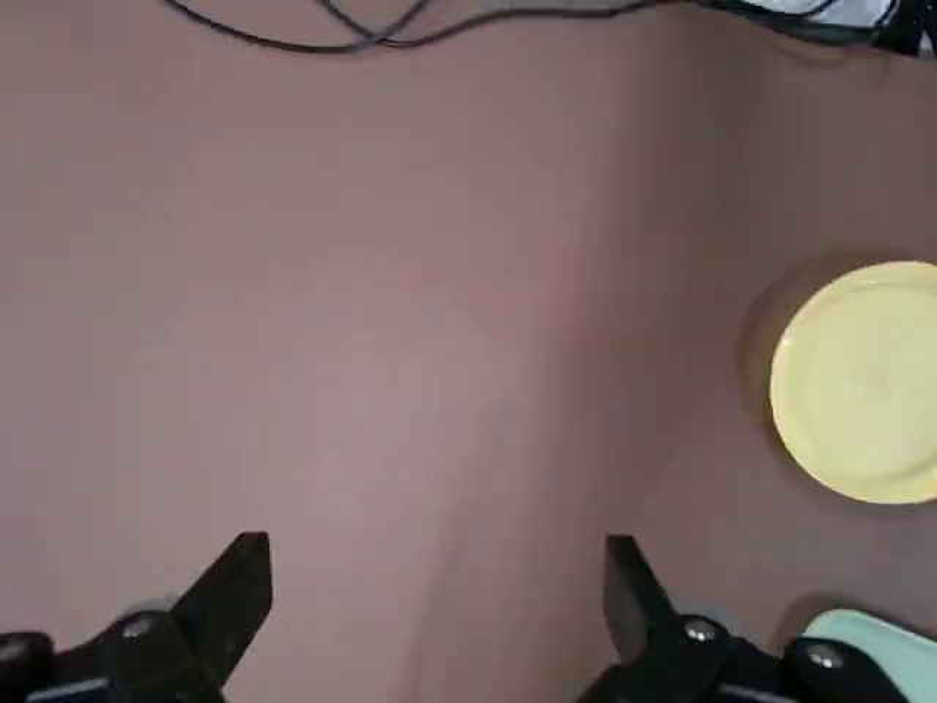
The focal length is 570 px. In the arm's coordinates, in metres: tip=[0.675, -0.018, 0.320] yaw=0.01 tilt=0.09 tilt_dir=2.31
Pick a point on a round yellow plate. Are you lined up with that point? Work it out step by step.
Round yellow plate: pixel (854, 366)
Spot straight below the gripper: (491, 398)
Error right in the picture ≈ 0.288 m
Error up in the picture ≈ 0.026 m
Picture right, in the arm's axes = (cos(yaw), sin(yaw)) = (cos(0.01), sin(0.01)) = (1.000, 0.010)
Picture up, in the arm's axes = (-sin(yaw), cos(yaw)) = (-0.010, 1.000)
Move = error right × picture right + error up × picture up = 0.288 × (1.000, 0.010) + 0.026 × (-0.010, 1.000) = (0.288, 0.029) m
New position = tip + move = (0.675, -0.018) + (0.288, 0.029) = (0.963, 0.011) m
Distance to move = √(0.288² + 0.029²) = 0.289 m
Lined up (within 0.02 m)? 0.289 ≥ 0.02, so no
